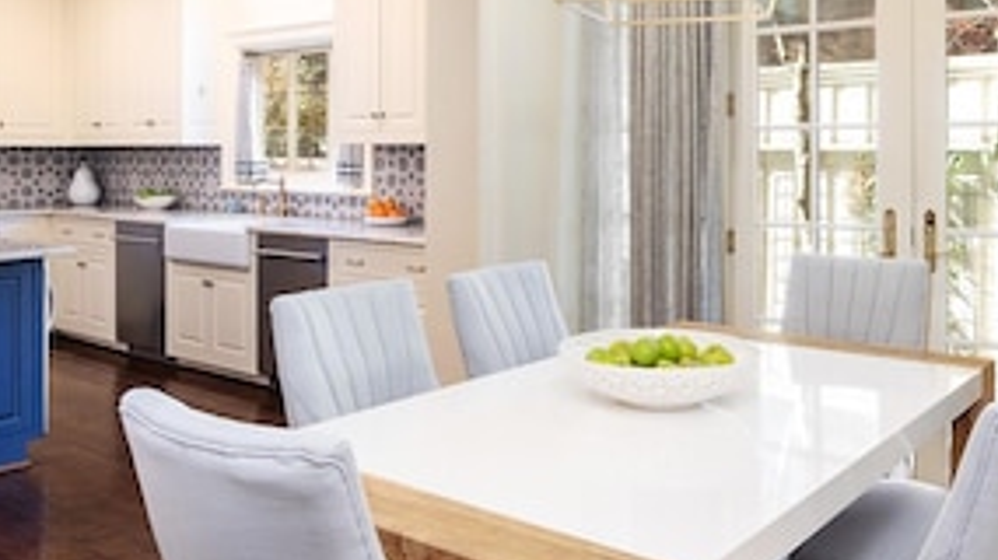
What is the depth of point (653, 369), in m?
1.969
